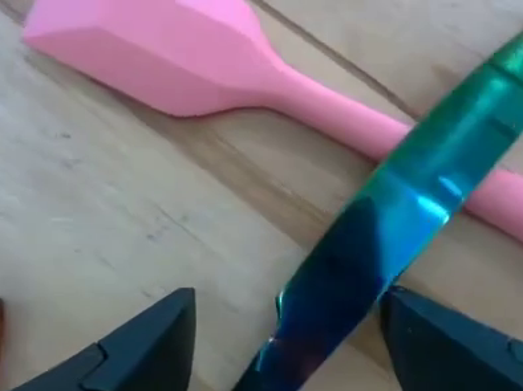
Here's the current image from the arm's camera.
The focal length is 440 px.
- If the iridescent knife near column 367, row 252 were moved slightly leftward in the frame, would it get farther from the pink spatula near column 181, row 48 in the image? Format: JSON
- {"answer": "no"}
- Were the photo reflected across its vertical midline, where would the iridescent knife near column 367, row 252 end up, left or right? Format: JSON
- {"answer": "left"}
